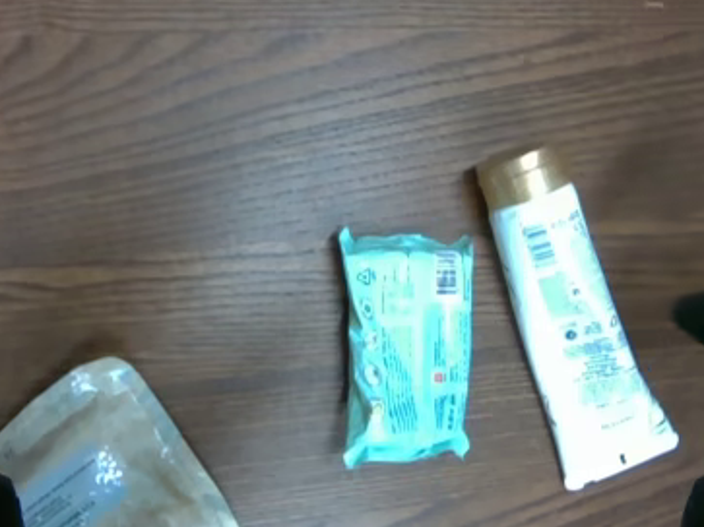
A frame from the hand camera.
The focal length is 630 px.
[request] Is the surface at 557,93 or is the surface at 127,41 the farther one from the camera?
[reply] The surface at 557,93 is the more distant one.
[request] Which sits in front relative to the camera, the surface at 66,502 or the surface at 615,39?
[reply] I'd say the surface at 66,502.
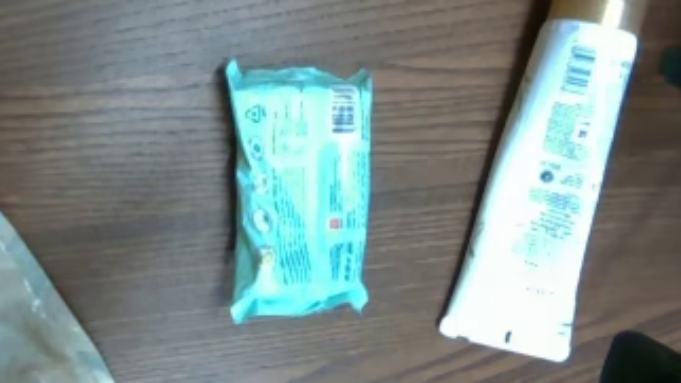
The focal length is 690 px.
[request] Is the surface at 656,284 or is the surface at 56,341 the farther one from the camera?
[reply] The surface at 656,284 is the more distant one.
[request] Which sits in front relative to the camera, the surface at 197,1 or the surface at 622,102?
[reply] I'd say the surface at 197,1.
